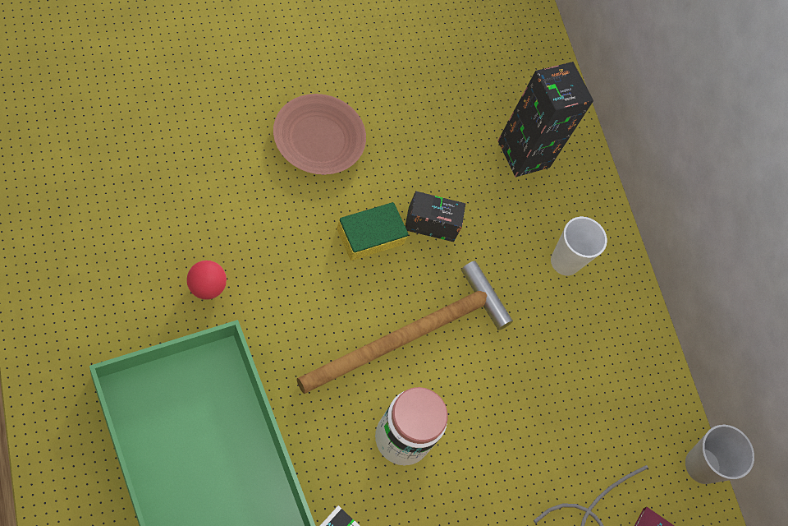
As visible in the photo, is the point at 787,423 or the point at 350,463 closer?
the point at 350,463

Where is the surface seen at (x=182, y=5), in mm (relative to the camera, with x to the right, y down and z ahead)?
(-350, -426, 1763)

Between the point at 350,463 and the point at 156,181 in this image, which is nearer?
the point at 350,463

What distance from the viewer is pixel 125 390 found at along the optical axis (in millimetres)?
1476

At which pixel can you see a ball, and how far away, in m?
(206, 279), 1.512 m

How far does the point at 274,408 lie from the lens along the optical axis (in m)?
1.510

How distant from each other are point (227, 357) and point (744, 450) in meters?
0.761

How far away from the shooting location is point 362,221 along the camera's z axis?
1620mm

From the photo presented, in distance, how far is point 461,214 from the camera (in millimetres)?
1637

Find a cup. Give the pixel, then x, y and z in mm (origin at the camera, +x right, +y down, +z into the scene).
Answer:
(582, 242), at (297, -33, 1678)

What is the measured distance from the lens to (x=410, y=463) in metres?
1.501

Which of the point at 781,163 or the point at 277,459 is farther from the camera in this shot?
the point at 781,163

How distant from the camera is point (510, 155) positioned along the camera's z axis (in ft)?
5.711

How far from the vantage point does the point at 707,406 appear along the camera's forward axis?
6.241 feet

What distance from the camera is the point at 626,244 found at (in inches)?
68.36

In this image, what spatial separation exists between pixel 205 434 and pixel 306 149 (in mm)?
486

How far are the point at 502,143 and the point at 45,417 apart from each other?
0.829 m

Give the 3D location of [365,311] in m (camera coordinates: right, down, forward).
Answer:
(-0.042, 0.073, 1.598)

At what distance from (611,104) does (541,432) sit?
0.784m
